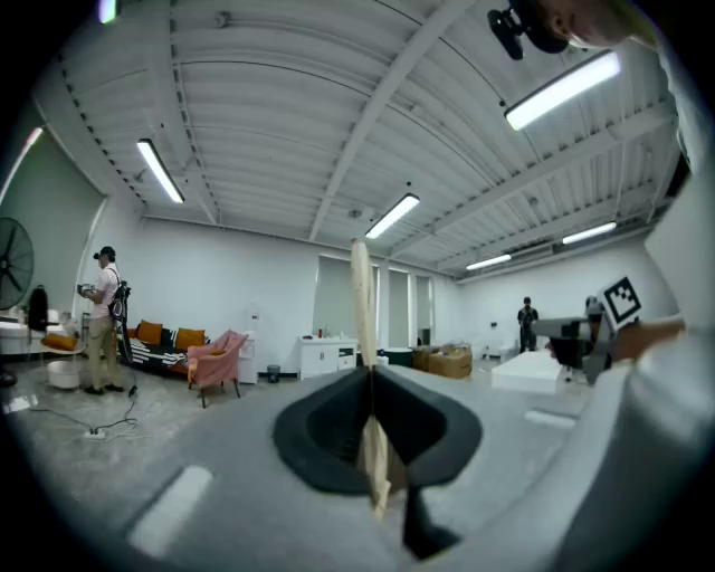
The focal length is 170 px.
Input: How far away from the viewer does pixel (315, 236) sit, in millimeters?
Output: Approximately 3196 millimeters.
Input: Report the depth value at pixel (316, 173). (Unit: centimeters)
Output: Pixel (316, 173) sits about 177.7 centimeters away.
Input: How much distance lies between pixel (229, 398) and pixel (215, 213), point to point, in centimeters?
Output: approx 284.9 centimeters
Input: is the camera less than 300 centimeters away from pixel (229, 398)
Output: yes
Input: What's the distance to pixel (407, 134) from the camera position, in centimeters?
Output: Pixel (407, 134) sits about 125.6 centimeters away.
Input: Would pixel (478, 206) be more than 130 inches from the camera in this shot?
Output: no
